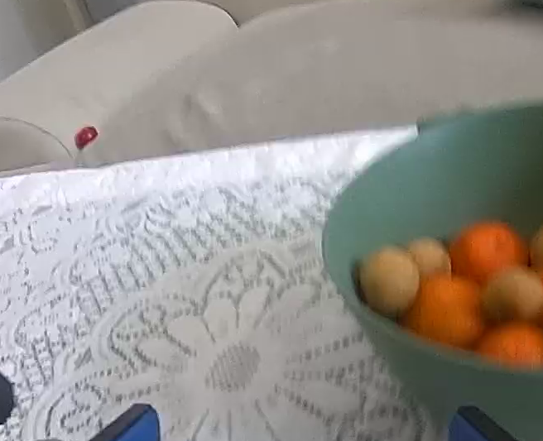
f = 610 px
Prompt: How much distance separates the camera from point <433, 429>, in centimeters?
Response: 24.9

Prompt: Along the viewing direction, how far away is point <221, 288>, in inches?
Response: 15.6

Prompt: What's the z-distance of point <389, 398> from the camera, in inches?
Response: 10.7

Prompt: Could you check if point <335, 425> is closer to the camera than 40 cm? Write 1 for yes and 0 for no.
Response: 1

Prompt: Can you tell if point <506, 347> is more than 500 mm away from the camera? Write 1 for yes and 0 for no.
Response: 0

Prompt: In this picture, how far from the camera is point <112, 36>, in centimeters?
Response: 111.4

